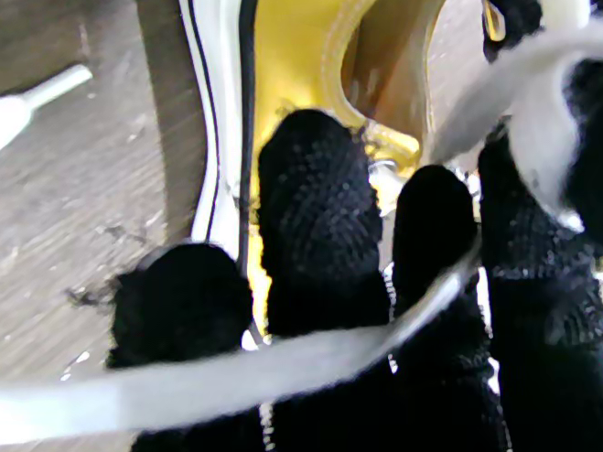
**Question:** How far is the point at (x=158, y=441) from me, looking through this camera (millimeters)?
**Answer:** 91 millimeters

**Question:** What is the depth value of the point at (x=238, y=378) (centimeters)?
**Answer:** 8.7 centimeters

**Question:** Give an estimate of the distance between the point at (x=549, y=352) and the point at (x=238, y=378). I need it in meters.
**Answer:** 0.058 meters

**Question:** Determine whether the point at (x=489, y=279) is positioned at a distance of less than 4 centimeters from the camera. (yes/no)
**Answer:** No

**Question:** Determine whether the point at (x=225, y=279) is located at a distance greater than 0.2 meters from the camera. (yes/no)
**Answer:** No

